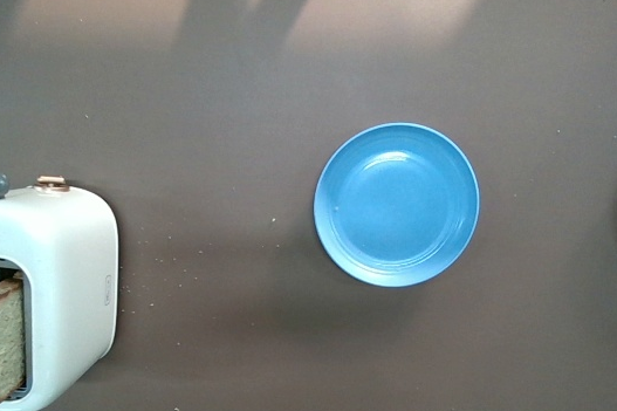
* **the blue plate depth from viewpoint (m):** 0.564
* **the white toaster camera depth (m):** 0.443
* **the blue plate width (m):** 0.198
